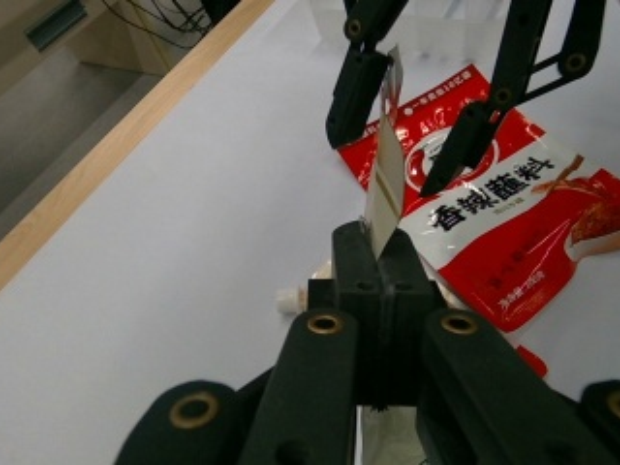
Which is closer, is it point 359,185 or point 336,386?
point 336,386

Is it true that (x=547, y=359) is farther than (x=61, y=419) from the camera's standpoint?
No

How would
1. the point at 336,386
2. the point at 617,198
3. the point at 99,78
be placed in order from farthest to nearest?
1. the point at 99,78
2. the point at 617,198
3. the point at 336,386

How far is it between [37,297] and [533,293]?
409 millimetres

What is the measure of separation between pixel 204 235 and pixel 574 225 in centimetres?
29.5

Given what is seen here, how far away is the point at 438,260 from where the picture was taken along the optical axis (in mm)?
308

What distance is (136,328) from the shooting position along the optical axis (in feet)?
1.125

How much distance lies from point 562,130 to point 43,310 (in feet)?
1.574

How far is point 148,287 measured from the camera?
363 millimetres

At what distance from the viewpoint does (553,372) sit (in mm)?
253

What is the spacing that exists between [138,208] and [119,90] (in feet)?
5.078

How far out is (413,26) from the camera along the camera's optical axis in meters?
0.437

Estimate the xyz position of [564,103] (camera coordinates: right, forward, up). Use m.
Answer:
(0.231, 0.371, 0.117)

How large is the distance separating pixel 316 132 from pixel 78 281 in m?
0.263

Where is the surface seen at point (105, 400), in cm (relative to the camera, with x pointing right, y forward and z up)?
(-15.1, 31.4, -12.4)

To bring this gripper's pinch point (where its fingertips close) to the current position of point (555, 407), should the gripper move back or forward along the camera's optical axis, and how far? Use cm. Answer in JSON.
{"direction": "back", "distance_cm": 6.1}

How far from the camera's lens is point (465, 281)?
0.288 metres

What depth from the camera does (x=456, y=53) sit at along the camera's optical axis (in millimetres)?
436

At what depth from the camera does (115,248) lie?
0.397 m

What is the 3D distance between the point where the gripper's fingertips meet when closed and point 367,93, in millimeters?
91

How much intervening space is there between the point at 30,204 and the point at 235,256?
140.0cm

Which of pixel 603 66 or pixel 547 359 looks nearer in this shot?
pixel 547 359

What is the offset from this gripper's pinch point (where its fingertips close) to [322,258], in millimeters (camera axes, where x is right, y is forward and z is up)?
(-3, 227, -14)

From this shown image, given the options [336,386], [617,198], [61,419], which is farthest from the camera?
[61,419]

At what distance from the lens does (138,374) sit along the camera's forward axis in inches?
12.56

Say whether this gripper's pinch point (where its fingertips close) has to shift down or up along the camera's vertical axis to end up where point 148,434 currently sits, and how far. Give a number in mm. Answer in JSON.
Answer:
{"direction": "down", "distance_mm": 18}

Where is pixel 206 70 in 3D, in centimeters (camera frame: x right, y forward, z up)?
(-14.0, 57.3, 21.9)
